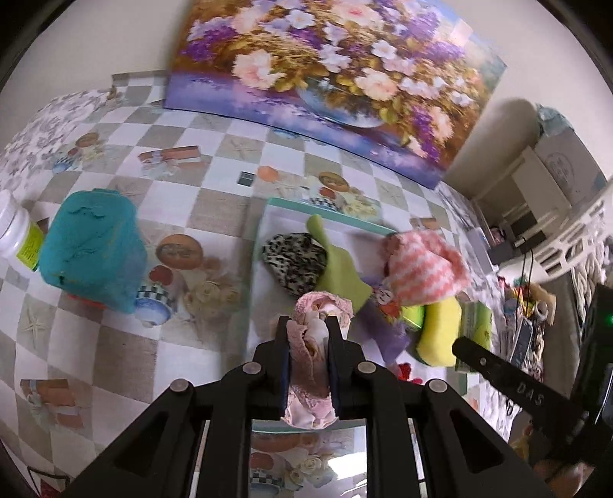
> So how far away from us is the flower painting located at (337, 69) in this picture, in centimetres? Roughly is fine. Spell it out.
twenty-nine centimetres
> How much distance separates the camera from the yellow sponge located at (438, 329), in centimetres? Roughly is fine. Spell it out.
twenty-four centimetres
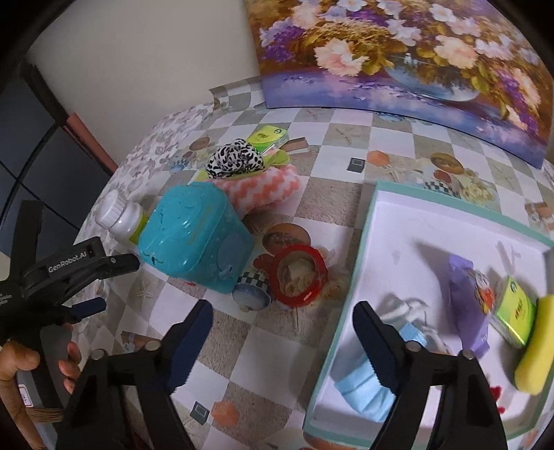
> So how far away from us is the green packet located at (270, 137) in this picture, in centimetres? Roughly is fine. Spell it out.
twenty-eight centimetres
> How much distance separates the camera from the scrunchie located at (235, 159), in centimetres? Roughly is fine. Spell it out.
twenty-one centimetres
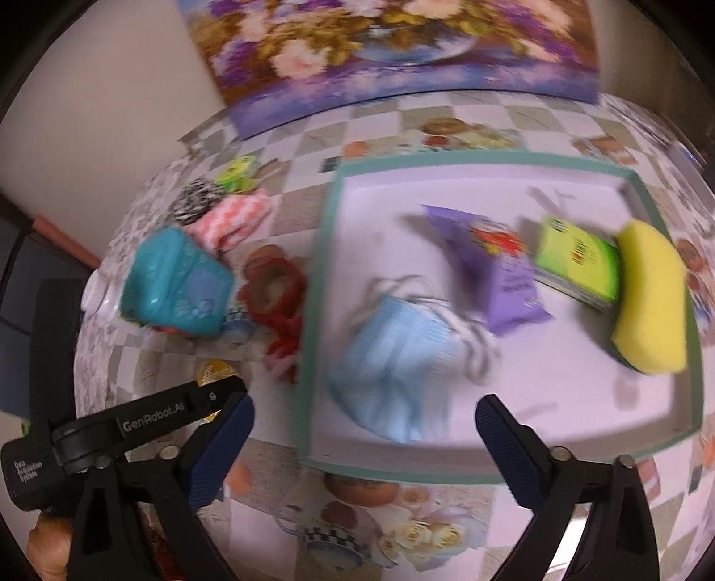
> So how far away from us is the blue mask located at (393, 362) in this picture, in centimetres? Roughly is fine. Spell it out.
fifteen centimetres
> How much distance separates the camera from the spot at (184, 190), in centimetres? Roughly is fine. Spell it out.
twenty-one centimetres
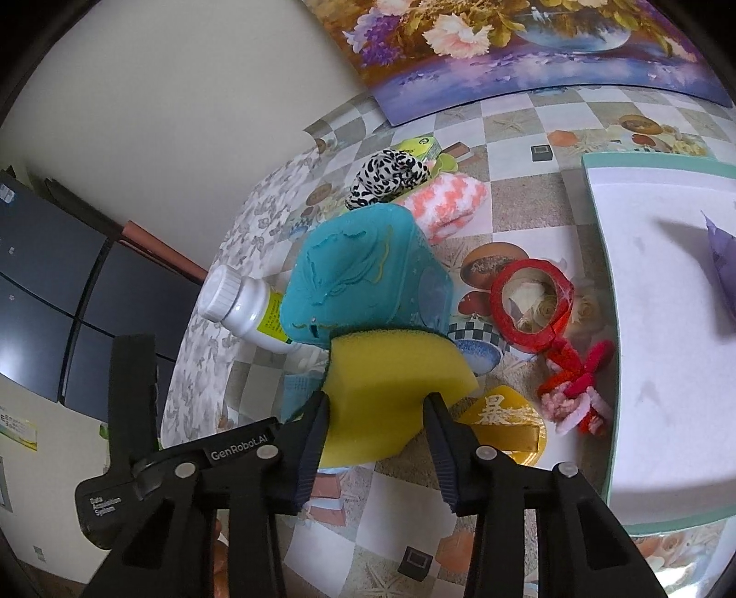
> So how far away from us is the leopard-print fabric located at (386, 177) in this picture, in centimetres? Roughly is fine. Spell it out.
twenty centimetres
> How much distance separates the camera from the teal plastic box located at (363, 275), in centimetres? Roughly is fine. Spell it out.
thirteen centimetres
